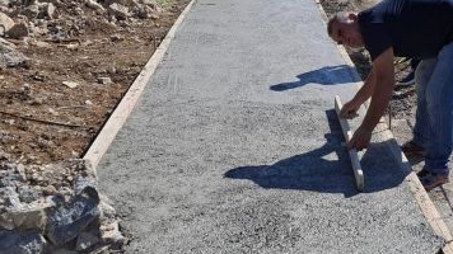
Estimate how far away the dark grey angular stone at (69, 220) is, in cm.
405.9
